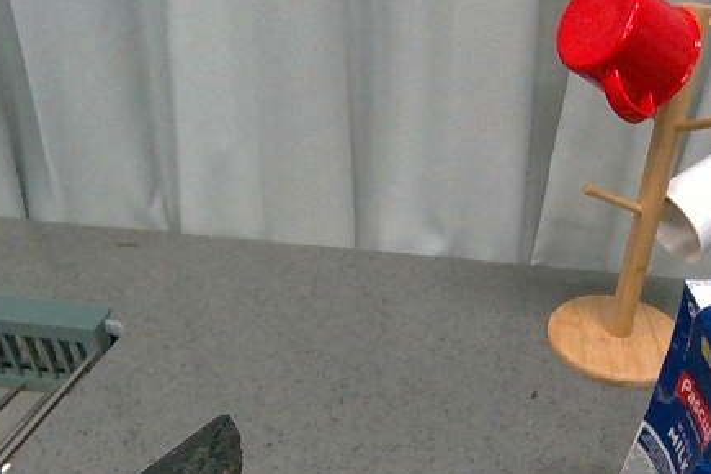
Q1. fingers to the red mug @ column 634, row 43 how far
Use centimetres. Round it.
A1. 37 centimetres

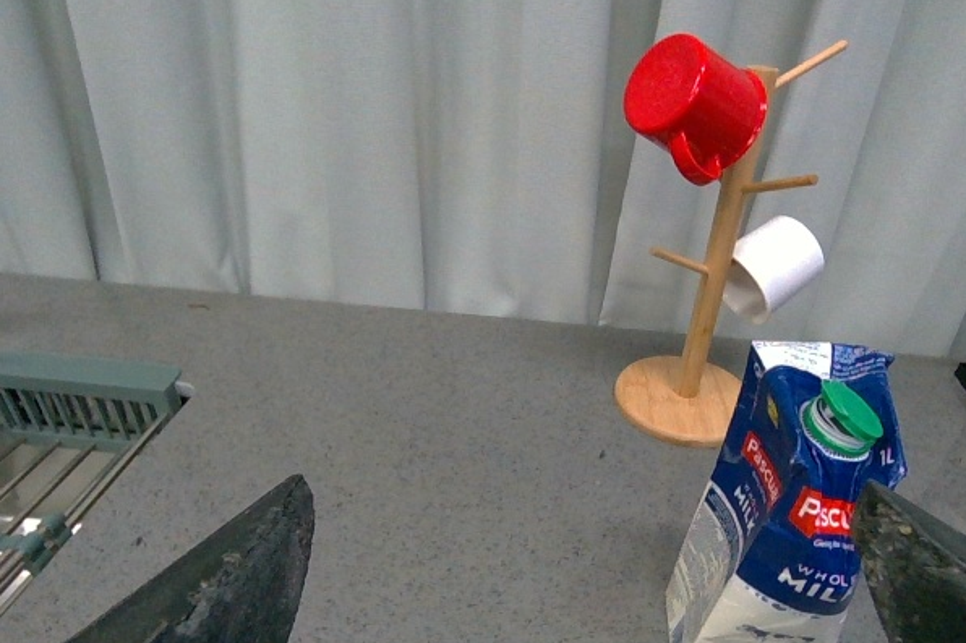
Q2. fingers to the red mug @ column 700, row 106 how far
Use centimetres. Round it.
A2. 37 centimetres

